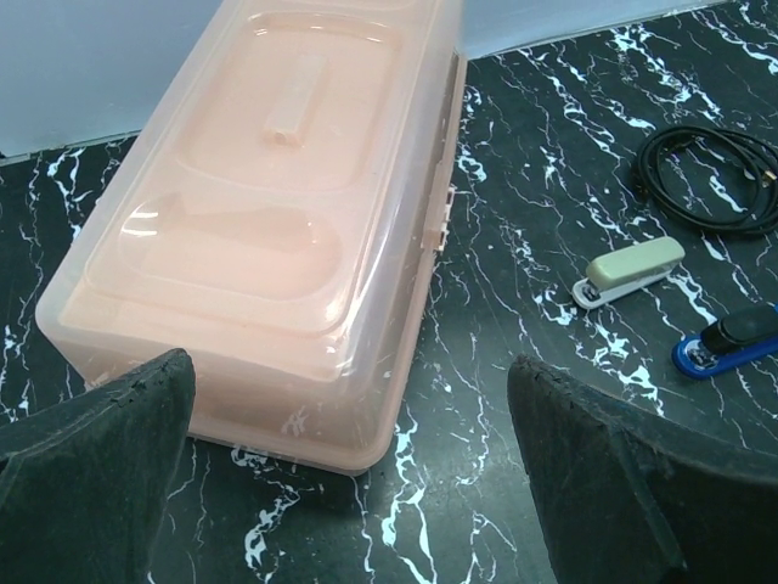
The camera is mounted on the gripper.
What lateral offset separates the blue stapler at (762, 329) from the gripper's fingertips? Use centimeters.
Just about 33.5 cm to the right.

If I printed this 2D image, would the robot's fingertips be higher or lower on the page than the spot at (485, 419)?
In the 2D image, the robot's fingertips appear higher than the spot at (485, 419).

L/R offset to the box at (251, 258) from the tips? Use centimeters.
5.7 cm to the left or so.

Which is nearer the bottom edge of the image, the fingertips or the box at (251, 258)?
The fingertips are closer to the bottom edge than the box at (251, 258).

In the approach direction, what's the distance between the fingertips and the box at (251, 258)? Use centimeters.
Approximately 12.2 cm.

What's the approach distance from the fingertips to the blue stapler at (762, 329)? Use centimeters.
Still 17.1 cm.

